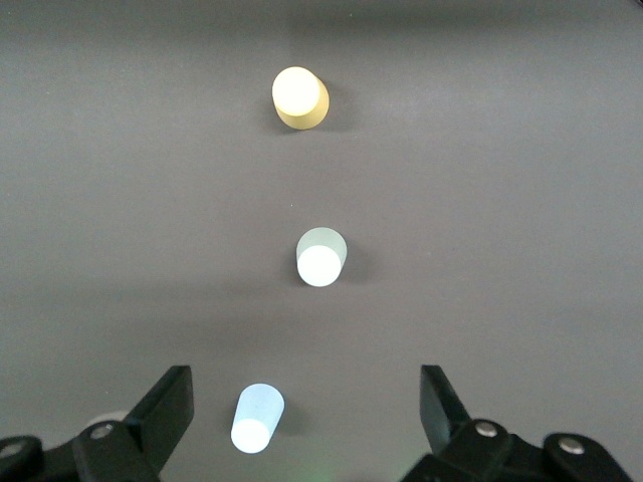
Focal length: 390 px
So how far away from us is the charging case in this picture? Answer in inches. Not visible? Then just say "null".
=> null
Where in the image can you see a yellow cup? Not visible? Then just say "null".
=> <300, 98>
How far is the blue cup near <258, 419> to the surface at <527, 417>? Answer in inches. Not visible? Then just say "null".
=> 17.4
